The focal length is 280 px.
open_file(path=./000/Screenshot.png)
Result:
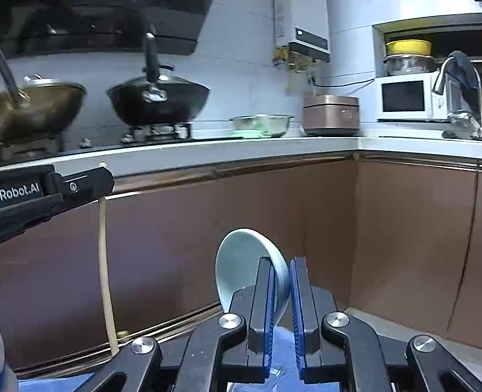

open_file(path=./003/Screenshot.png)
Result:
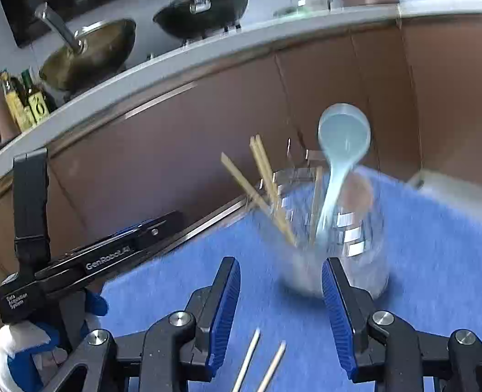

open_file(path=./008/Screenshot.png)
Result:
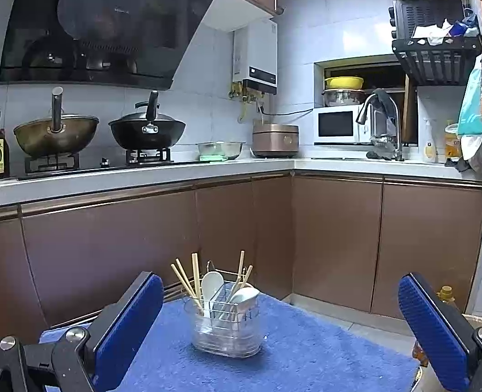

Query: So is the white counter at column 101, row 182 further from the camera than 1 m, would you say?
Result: No
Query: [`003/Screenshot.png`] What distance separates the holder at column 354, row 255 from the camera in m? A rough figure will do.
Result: I'd say 0.26 m.
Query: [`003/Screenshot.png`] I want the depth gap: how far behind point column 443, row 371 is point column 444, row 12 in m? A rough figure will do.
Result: by 0.56 m
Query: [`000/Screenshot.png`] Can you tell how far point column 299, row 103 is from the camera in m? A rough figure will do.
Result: About 1.59 m.
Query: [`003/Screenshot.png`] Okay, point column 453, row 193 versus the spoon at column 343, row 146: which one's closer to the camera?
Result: The spoon at column 343, row 146 is closer.
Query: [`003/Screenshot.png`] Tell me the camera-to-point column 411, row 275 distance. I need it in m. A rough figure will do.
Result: 0.29 m or so.
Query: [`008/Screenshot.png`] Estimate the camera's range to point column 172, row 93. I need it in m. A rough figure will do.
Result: 1.49 m from the camera.
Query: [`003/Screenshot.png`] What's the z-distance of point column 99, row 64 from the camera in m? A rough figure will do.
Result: Approximately 0.66 m.
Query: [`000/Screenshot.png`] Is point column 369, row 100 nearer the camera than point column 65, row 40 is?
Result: No
